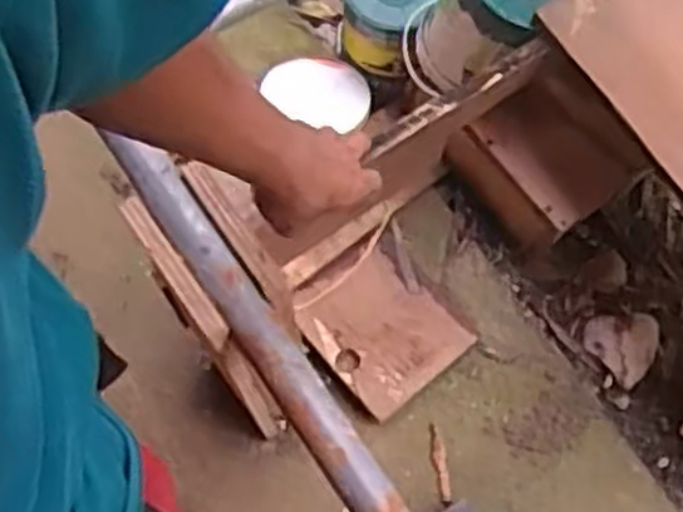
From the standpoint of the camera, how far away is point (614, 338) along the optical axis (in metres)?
1.471

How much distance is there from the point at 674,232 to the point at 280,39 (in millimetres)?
744

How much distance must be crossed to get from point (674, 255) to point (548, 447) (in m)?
0.424

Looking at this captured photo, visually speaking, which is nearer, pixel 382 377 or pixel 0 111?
pixel 0 111

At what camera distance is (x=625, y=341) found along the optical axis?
146.5 cm

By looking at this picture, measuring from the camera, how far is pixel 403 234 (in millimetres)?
1504

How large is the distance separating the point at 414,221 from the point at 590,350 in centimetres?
34.5

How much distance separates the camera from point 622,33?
123.6cm

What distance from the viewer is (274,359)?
0.843 meters

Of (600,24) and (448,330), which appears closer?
(600,24)

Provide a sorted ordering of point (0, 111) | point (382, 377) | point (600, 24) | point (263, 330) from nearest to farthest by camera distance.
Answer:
1. point (0, 111)
2. point (263, 330)
3. point (600, 24)
4. point (382, 377)

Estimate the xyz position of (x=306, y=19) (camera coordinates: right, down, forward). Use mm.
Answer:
(-59, -415, 1691)

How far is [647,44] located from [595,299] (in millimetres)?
451

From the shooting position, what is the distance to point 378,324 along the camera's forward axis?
143.8 centimetres

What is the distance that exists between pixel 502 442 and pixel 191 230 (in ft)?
2.320

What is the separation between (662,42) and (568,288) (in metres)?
0.446

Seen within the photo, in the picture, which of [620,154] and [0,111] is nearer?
[0,111]

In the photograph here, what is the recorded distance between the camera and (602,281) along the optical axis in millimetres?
1511

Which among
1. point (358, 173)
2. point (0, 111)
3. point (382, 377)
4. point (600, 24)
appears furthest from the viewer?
point (382, 377)

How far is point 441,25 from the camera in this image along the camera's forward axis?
136.9 centimetres

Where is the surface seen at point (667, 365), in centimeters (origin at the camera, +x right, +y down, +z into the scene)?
(52.7, 17.9, 151.3)

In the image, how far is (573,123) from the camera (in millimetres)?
1422

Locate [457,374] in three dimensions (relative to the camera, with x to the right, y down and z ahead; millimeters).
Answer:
(175, 178, 1442)
